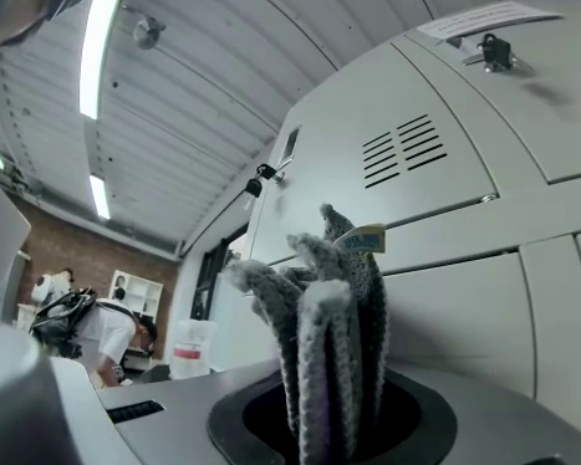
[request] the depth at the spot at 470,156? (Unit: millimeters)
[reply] 82 mm
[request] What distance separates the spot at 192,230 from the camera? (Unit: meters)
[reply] 3.553 m
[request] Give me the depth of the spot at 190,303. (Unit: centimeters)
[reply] 322.2 cm
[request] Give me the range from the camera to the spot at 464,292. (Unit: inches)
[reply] 2.4 in
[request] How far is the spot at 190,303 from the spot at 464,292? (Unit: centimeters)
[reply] 390.9 cm
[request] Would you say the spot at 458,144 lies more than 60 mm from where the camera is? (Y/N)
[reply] Y
